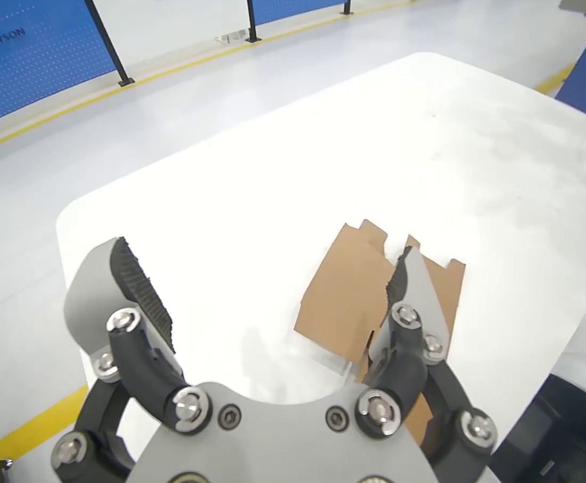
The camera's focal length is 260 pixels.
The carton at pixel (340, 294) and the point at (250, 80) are 232.3 centimeters apart.
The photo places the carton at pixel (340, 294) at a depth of 27.6 centimeters.
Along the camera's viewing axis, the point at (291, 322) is 27.2 centimeters out.
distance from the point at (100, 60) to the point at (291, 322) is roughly 281.9 centimeters
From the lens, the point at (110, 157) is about 154.6 centimeters away.
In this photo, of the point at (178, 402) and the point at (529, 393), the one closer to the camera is the point at (178, 402).
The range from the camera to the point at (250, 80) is 208.2 centimeters.
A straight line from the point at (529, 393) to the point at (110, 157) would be 203.7 centimeters long.
